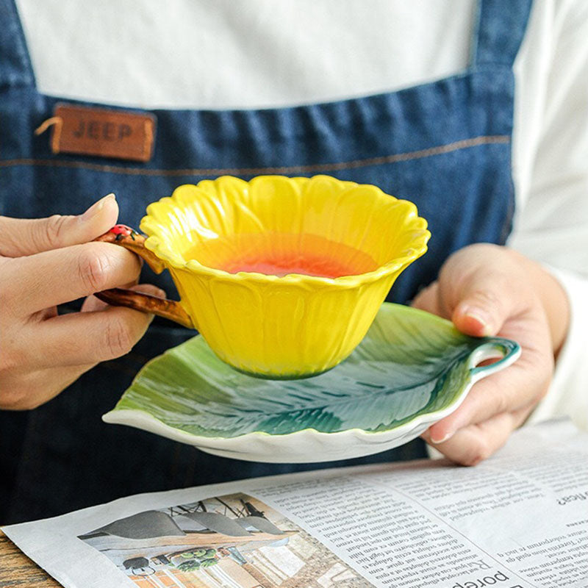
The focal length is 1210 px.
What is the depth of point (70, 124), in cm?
53.7
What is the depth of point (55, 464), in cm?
57.9
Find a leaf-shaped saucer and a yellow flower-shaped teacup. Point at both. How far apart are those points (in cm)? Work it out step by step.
Leaf-shaped saucer: at (317, 406), depth ≈ 46.2 cm
Yellow flower-shaped teacup: at (275, 266), depth ≈ 47.9 cm
Difference in the image plane ≈ 5.6 cm
Depth difference = 47.9 - 46.2 = 1.7 cm
Distance = √(difference in the image plane² + depth difference²) = √(5.6² + 1.7²) = 5.9 cm
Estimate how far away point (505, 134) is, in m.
0.580
